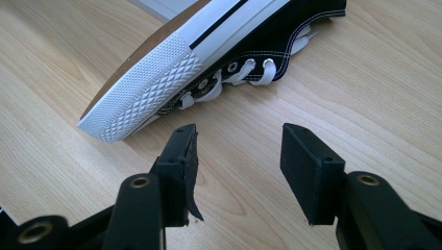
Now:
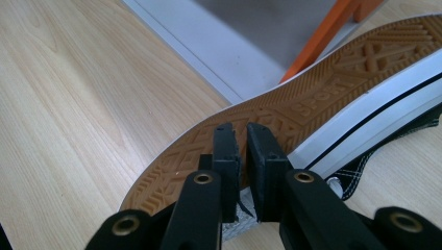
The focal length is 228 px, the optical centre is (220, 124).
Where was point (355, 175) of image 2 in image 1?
[285, 55]
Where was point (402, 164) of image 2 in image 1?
[326, 55]
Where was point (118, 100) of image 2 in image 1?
[72, 42]
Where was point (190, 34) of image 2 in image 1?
out of view
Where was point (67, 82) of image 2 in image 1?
[16, 33]
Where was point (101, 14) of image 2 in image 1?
out of view
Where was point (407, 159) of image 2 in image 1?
[329, 51]
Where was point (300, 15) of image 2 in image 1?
out of view
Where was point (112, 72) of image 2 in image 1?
[62, 19]
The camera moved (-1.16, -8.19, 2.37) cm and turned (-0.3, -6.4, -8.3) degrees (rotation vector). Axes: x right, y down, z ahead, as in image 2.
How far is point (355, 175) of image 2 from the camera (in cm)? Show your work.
In image 1: (285, 55)
Lens distortion: small
Without the rotation = (285, 55) rotated by (0.3, 6.4, 8.3) degrees = (324, 63)
Shift in y = 63 − 175 = -112 px
Pixels from centre = 63 − 124 = -61 px
Depth = (focal length × move down − pixels from centre × move ahead) ÷ shift = (228 × (-8.19) − (-61) × 2.37) ÷ (-112) = (-1867.32 − (-144.57)) ÷ (-112) = -1722.75 ÷ (-112) = 15.4 cm
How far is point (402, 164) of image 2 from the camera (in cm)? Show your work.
In image 1: (326, 55)
Lens distortion: small
Without the rotation = (326, 55) rotated by (0.3, 6.4, 8.3) degrees = (369, 68)
Shift in y = 68 − 164 = -96 px
Pixels from centre = 68 − 124 = -56 px
Depth = (focal length × move down − pixels from centre × move ahead) ÷ shift = (228 × (-8.19) − (-56) × 2.37) ÷ (-96) = (-1867.32 − (-132.72)) ÷ (-96) = -1734.6 ÷ (-96) = 18.1 cm
